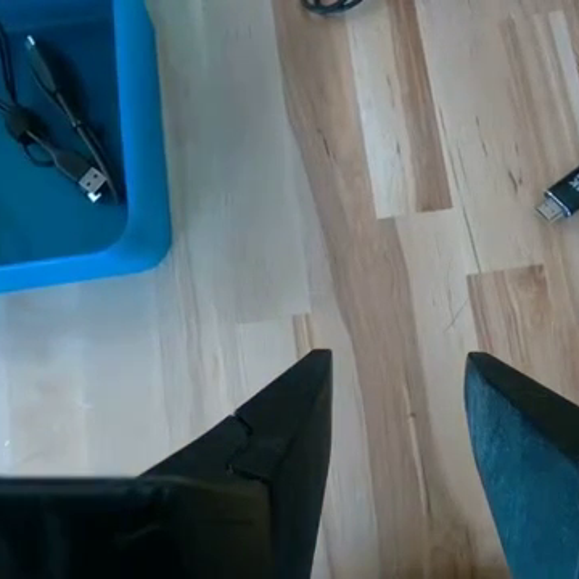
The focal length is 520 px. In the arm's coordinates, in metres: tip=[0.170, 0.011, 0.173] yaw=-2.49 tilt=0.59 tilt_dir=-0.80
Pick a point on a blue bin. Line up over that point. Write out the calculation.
Blue bin: at (42, 238)
Spot straight below the gripper: (402, 405)
Offset right in the picture ~ -0.210 m
Offset up in the picture ~ 0.095 m
Picture right, in the arm's axes = (cos(yaw), sin(yaw)) = (cos(-2.49), sin(-2.49)) = (-0.795, -0.606)
Picture up, in the arm's axes = (-sin(yaw), cos(yaw)) = (0.606, -0.795)
Move = offset right * picture right + offset up * picture up = -0.210 * (-0.795, -0.606) + 0.095 * (0.606, -0.795) = (0.225, 0.052) m
Goal = tip + move = (0.170, 0.011) + (0.225, 0.052) = (0.395, 0.063) m
Distance to move = sqrt(0.225**2 + 0.052**2) = 0.231 m
Lined up to begin with (within 0.02 m)? 0.231 >= 0.02, so no
